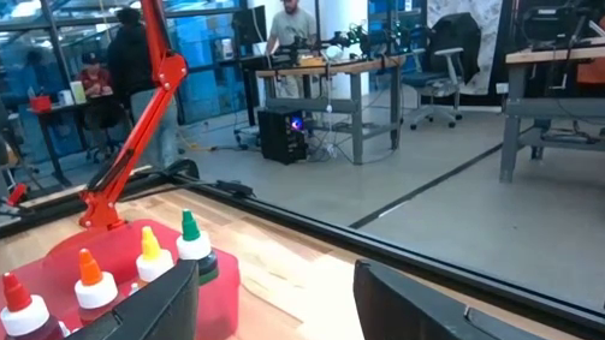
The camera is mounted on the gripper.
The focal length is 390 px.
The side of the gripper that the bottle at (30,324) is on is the left.
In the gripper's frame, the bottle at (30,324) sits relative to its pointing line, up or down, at 4.0 in down.
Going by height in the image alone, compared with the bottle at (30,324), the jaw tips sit higher.
